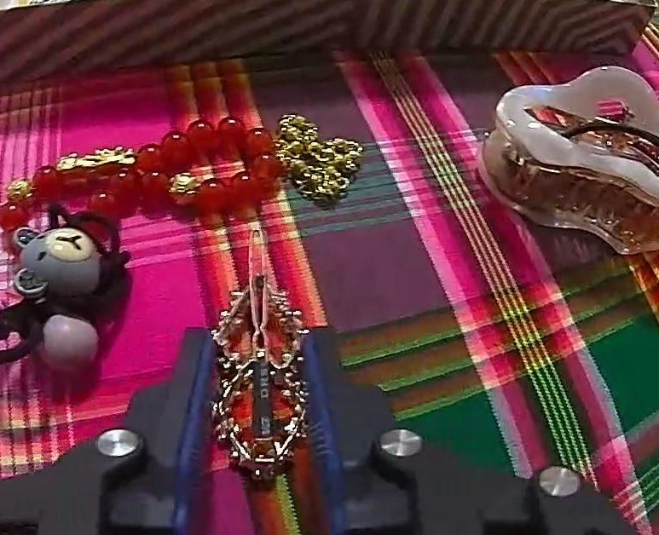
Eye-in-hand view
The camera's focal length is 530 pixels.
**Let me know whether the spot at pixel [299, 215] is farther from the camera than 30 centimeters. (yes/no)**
No

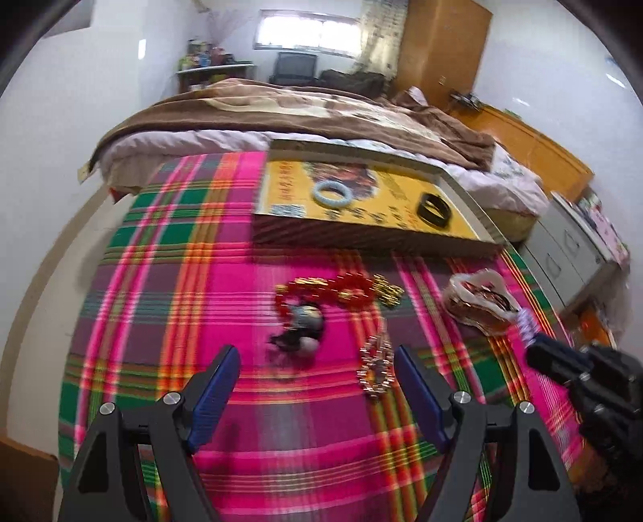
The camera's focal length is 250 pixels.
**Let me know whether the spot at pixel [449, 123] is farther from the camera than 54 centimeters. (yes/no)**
Yes

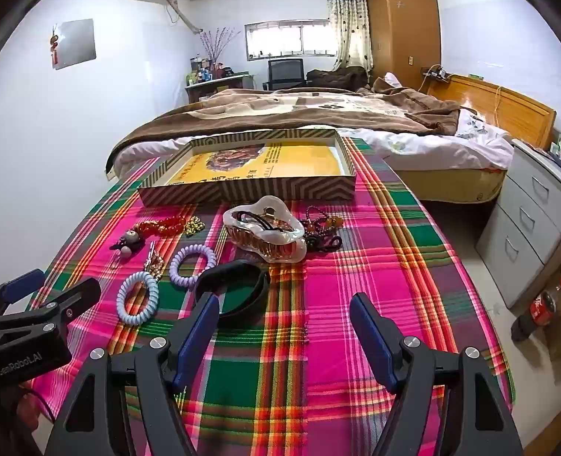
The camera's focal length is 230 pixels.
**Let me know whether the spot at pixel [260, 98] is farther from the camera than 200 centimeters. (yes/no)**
No

